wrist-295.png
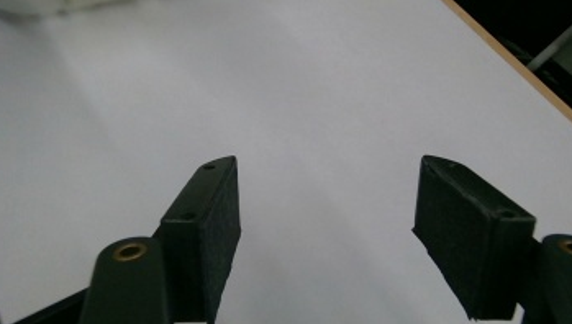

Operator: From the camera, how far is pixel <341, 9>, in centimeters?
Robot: ~32.7 cm
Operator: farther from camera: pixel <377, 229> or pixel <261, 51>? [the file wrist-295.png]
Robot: pixel <261, 51>
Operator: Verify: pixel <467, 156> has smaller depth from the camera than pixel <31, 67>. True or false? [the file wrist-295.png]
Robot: false
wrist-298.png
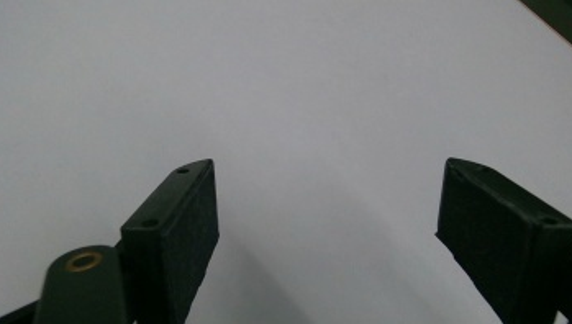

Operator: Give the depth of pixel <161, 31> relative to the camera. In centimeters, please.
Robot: ~18.8 cm
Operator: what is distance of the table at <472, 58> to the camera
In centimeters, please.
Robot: ~28.3 cm
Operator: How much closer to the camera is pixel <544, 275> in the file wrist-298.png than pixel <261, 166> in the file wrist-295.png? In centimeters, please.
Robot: 14.4 cm
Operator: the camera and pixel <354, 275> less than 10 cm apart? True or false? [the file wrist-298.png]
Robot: false
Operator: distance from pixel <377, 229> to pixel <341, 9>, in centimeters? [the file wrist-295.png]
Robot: ~21.5 cm
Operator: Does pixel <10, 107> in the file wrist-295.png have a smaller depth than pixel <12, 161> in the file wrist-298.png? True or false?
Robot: false
